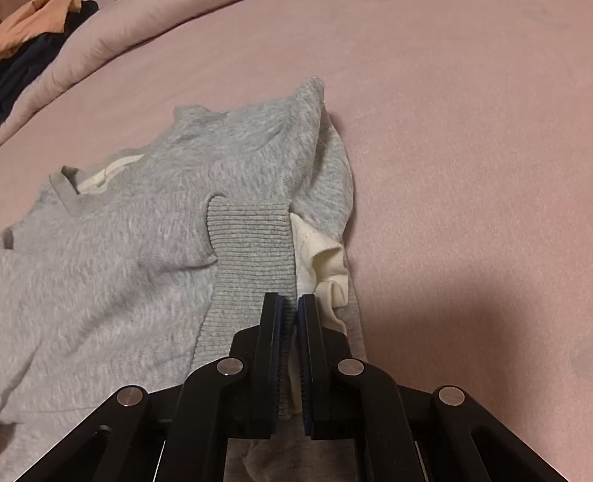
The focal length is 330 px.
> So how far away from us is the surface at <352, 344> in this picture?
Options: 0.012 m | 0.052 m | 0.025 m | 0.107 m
0.107 m
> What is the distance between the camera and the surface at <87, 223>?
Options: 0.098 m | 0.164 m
0.164 m
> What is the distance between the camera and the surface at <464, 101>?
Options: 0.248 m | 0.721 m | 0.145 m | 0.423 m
0.145 m
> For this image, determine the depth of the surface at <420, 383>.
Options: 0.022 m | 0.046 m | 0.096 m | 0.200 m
0.096 m
